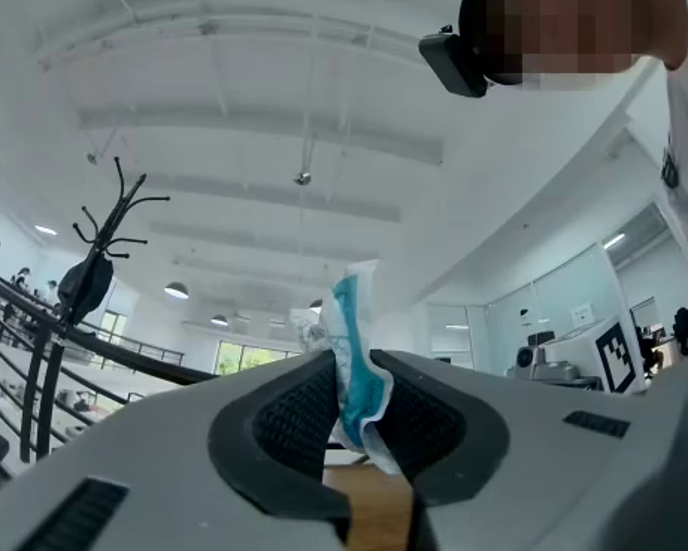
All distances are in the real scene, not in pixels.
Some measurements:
| distance from the point at 281,203 to the point at 276,330 | 426 cm |
| the point at 281,203 range from camera | 392 cm |
| distant one of the point at 193,154, the point at 348,44 | the point at 193,154 |
| Distance (the point at 193,154, the point at 264,282) | 393 cm |
